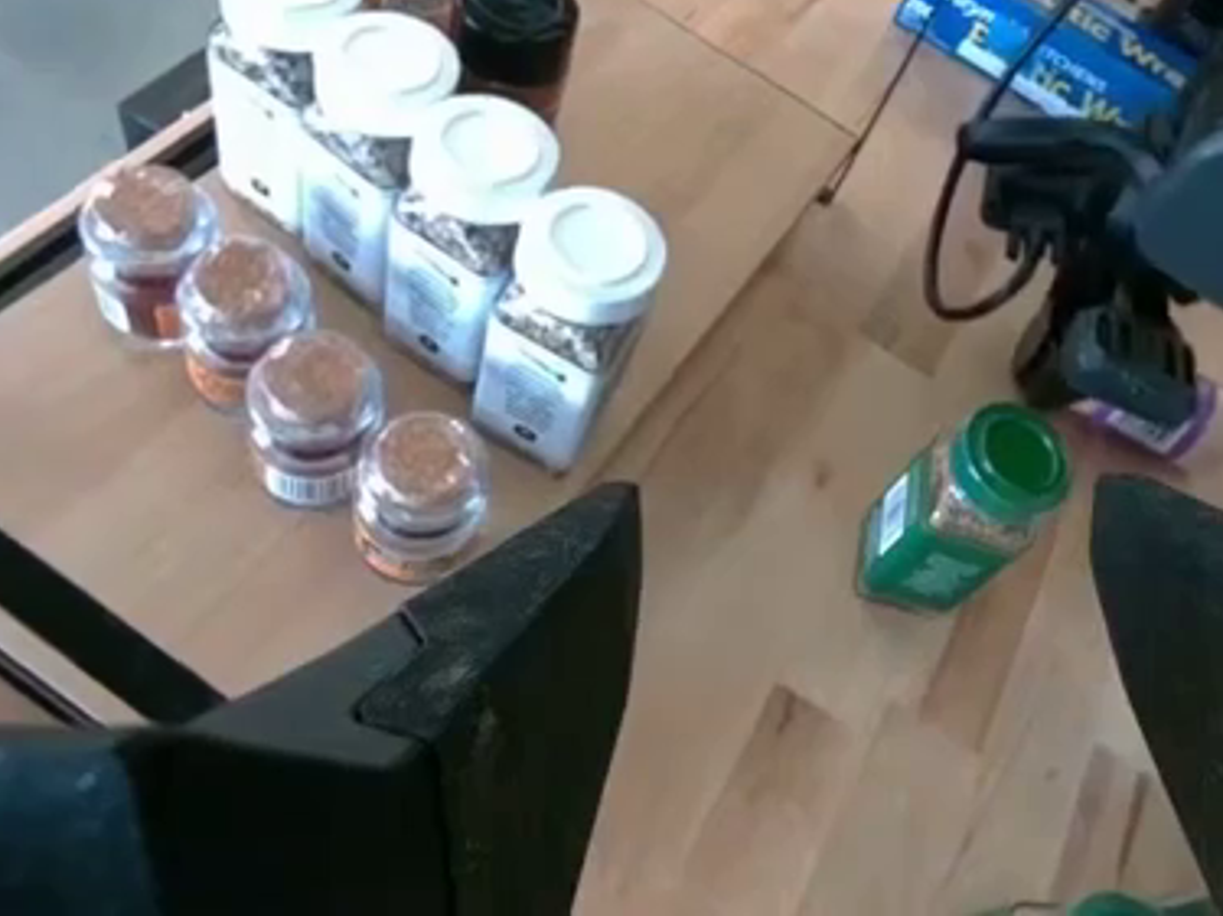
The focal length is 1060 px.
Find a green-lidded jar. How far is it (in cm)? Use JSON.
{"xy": [960, 513], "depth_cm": 39.0}
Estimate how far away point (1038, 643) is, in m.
0.470
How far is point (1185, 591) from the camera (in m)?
0.085
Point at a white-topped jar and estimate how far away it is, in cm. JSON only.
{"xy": [481, 145], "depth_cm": 32.8}
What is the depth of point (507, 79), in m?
0.375
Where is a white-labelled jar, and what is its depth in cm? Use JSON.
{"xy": [386, 70], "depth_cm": 33.2}
